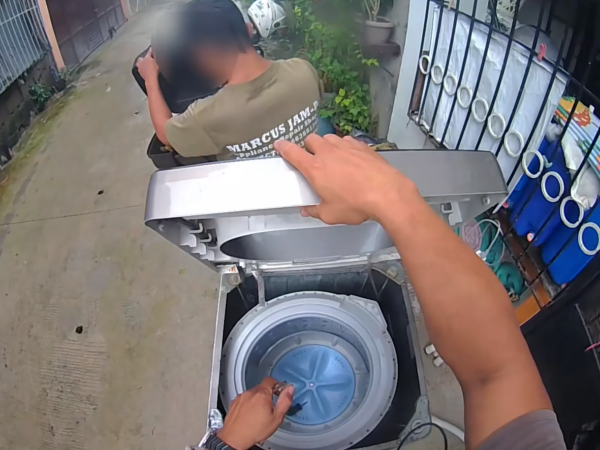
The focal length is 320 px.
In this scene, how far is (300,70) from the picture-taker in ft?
2.382

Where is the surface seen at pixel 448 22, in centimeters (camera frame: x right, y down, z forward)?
(62.5, -78.5, 96.3)

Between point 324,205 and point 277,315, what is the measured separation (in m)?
0.589

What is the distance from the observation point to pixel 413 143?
1.689 m

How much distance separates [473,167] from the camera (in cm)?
86.7

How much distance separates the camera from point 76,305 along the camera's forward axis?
60.11 inches

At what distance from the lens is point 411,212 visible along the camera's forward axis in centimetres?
28.6

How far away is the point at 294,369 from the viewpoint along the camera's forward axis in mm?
1149

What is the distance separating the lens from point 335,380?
112.1 centimetres

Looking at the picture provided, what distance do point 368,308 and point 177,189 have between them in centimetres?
64.9

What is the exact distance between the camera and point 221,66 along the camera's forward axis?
650mm

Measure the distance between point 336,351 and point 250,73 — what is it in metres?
1.021

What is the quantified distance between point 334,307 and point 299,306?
96 millimetres

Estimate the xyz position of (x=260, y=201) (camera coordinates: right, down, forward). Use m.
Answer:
(-0.049, -0.030, 0.391)

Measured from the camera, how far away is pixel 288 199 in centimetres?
39.4

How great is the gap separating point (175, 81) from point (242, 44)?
569 millimetres

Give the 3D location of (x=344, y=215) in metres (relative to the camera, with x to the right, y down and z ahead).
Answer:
(0.047, -0.009, 0.326)
